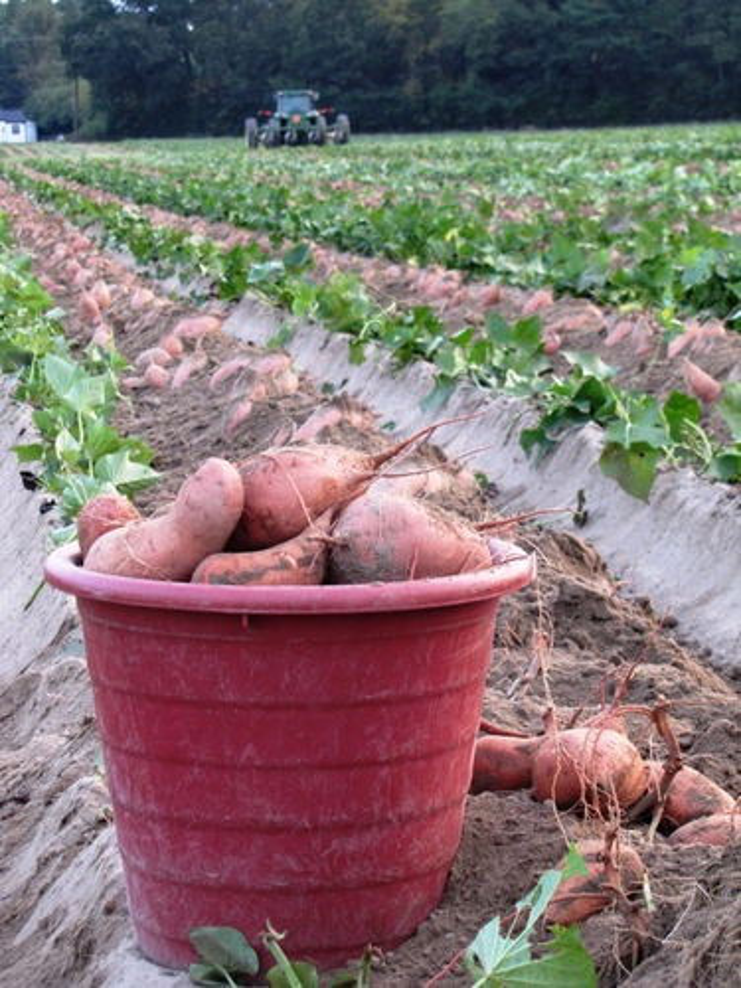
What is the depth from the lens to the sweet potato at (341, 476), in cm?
273.2
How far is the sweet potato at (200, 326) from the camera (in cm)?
971.9
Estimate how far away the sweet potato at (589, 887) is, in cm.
263.7
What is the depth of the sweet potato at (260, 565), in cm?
262.5
